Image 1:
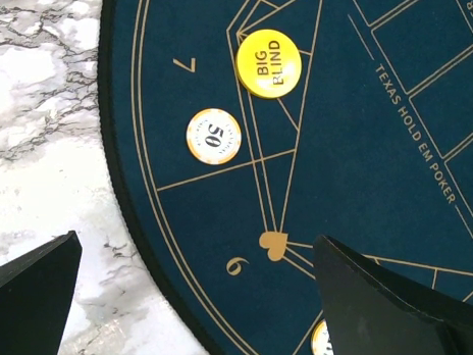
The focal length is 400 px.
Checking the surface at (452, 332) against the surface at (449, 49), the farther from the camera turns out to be the surface at (449, 49).
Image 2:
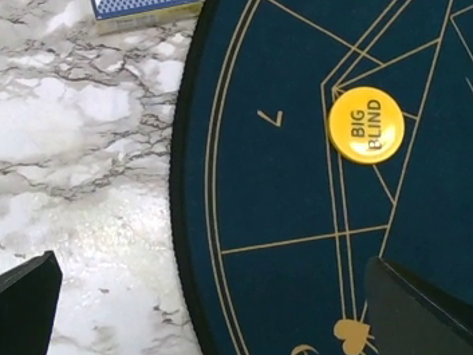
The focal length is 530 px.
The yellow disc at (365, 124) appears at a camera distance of 33.9 cm.
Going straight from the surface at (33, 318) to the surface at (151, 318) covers 19.2 cm.
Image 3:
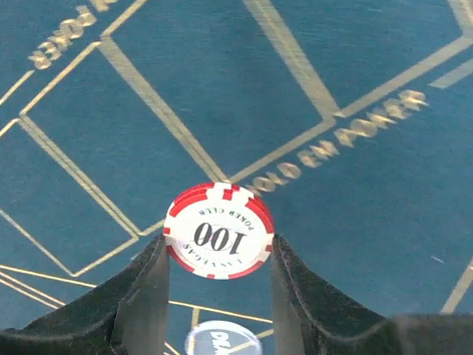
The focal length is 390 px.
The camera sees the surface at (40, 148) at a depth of 20.6 cm.
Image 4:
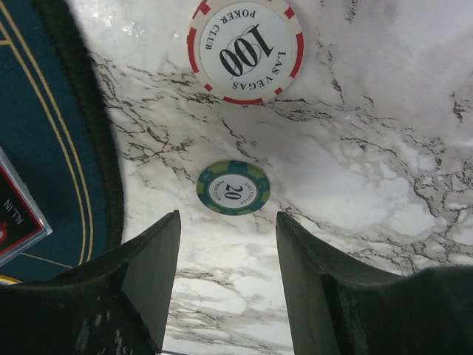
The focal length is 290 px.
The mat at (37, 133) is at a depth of 13.3 cm.
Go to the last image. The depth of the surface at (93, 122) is 12.8 cm.
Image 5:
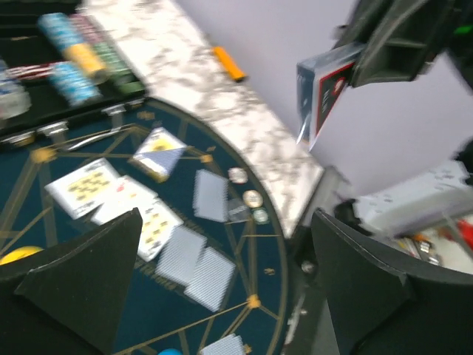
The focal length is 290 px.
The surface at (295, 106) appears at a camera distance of 85.3 cm.
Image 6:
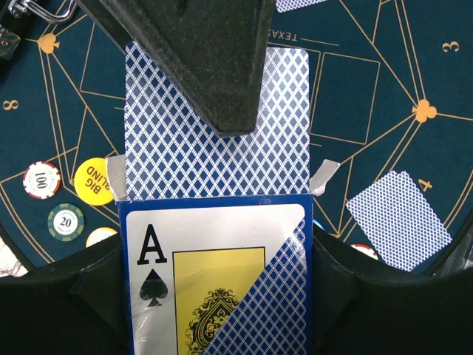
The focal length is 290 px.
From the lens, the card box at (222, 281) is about 9.7 cm away.
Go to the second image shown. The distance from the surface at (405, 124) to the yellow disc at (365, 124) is 3.0 cm.
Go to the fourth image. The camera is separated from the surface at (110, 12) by 10.1 cm.
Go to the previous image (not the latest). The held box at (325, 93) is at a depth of 14.7 cm.
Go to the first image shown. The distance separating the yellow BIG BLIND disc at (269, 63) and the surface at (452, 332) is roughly 25.9 cm.
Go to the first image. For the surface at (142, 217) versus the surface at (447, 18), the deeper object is the surface at (447, 18).
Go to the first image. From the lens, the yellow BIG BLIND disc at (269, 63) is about 30.1 cm away.
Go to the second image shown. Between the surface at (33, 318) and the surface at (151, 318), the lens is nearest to the surface at (33, 318).
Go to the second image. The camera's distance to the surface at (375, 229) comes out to 33.5 cm.
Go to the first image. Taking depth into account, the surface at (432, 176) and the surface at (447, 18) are 13.4 cm apart.
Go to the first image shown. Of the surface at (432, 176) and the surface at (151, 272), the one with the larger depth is the surface at (432, 176).
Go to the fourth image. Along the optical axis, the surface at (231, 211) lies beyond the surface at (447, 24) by 7.4 cm.
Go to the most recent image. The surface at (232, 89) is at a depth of 7.7 cm.
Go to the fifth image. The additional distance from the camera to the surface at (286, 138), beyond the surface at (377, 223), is 28.7 cm.
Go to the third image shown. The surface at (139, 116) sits 18.9 cm from the camera.
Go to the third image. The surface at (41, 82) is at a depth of 18.8 cm.
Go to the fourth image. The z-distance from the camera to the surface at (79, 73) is 11.3 cm.
